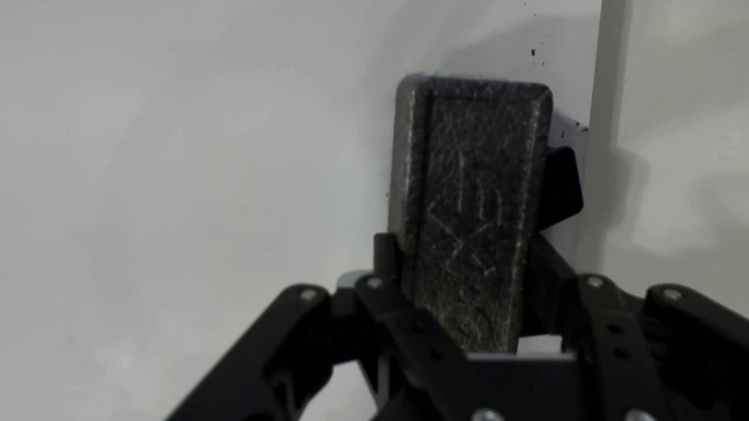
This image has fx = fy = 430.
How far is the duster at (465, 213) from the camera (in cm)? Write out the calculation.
Physical size ≈ 5.6 cm
Opposite edges: (388, 207), (536, 220)
Size in pixels = √((536 - 388)² + (220 - 207)²) = 149 px
Distance from the camera = focal length × physical size / size in pixels = 430 × 5.6 / 149 = 16.2 cm
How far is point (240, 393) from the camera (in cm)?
8.3
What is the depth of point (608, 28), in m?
0.233
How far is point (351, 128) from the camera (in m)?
0.176
